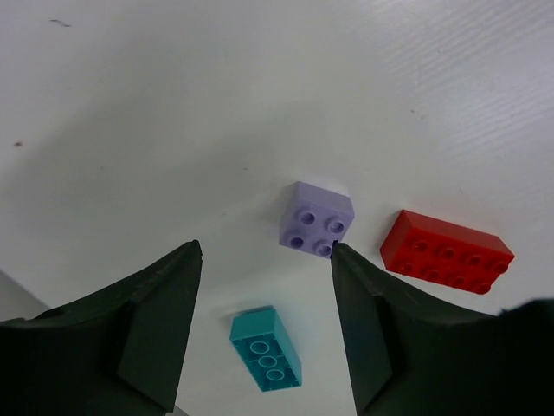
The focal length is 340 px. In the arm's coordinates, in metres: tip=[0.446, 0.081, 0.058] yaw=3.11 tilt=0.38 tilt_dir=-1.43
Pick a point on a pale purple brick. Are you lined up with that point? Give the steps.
Pale purple brick: at (317, 219)
Spot straight below the gripper: (273, 198)
Offset right in the picture ≈ 0.024 m
Offset up in the picture ≈ -0.001 m
Picture right, in the arm's axes = (cos(yaw), sin(yaw)) = (cos(3.11), sin(3.11)) = (-1.000, 0.032)
Picture up, in the arm's axes = (-sin(yaw), cos(yaw)) = (-0.032, -1.000)
Move = offset right × picture right + offset up × picture up = 0.024 × (-1.000, 0.032) + (-0.001) × (-0.032, -1.000) = (-0.024, 0.002) m
New position = tip + move = (0.446, 0.081) + (-0.024, 0.002) = (0.422, 0.083) m
Length of the move = √((-0.024)² + 0.002²) = 0.024 m
Lined up (within 0.02 m)? 0.024 ≥ 0.02, so no
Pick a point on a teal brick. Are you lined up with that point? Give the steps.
Teal brick: at (266, 348)
Spot straight below the gripper: (273, 198)
Offset right in the picture ≈ -0.006 m
Offset up in the picture ≈ -0.105 m
Picture right, in the arm's axes = (cos(yaw), sin(yaw)) = (cos(3.11), sin(3.11)) = (-1.000, 0.032)
Picture up, in the arm's axes = (-sin(yaw), cos(yaw)) = (-0.032, -1.000)
Move = offset right × picture right + offset up × picture up = -0.006 × (-1.000, 0.032) + (-0.105) × (-0.032, -1.000) = (0.009, 0.105) m
New position = tip + move = (0.446, 0.081) + (0.009, 0.105) = (0.455, 0.186) m
Length of the move = √(0.009² + 0.105²) = 0.105 m
Lined up (within 0.02 m)? 0.105 ≥ 0.02, so no
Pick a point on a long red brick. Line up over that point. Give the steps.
Long red brick: at (447, 251)
Spot straight below the gripper: (273, 198)
Offset right in the picture ≈ 0.096 m
Offset up in the picture ≈ -0.022 m
Picture right, in the arm's axes = (cos(yaw), sin(yaw)) = (cos(3.11), sin(3.11)) = (-1.000, 0.032)
Picture up, in the arm's axes = (-sin(yaw), cos(yaw)) = (-0.032, -1.000)
Move = offset right × picture right + offset up × picture up = 0.096 × (-1.000, 0.032) + (-0.022) × (-0.032, -1.000) = (-0.095, 0.025) m
New position = tip + move = (0.446, 0.081) + (-0.095, 0.025) = (0.351, 0.106) m
Length of the move = √((-0.095)² + 0.025²) = 0.098 m
Lined up before moving (within 0.02 m)? 0.098 ≥ 0.02, so no
